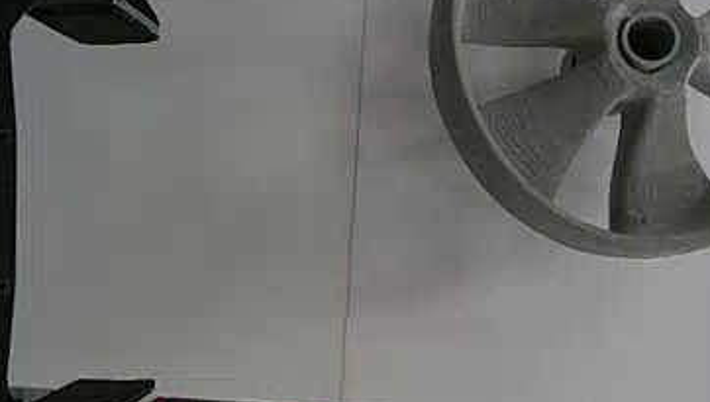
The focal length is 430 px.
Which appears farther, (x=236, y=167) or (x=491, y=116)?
(x=236, y=167)

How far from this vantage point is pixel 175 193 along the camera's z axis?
0.396 metres

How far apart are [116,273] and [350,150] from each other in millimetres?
241

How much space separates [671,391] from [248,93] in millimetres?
466

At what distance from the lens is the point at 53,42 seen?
421mm

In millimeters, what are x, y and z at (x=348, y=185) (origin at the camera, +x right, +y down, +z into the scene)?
(-6, -14, 388)

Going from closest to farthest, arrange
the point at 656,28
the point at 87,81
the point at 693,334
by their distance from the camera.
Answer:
1. the point at 656,28
2. the point at 693,334
3. the point at 87,81

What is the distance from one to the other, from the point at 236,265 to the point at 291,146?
0.393 ft

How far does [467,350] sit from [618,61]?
0.253 metres

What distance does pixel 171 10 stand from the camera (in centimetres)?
41.8

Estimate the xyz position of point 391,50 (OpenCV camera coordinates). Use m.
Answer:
(0.034, -0.142, 0.401)

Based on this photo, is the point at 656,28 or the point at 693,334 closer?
the point at 656,28

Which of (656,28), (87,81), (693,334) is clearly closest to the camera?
(656,28)

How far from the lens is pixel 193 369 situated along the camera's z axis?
0.376 metres

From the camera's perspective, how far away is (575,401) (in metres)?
0.356

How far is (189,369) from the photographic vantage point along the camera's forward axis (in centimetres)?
37.6

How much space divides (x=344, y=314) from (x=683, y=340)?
11.85 inches

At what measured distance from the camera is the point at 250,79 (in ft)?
1.330

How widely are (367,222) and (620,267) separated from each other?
230mm

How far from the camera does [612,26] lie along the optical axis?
27.1 centimetres

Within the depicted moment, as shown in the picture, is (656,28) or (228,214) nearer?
(656,28)

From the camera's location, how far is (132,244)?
39.2 cm

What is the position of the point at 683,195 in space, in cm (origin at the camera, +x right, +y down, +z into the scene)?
(23.7, -0.4, 29.4)
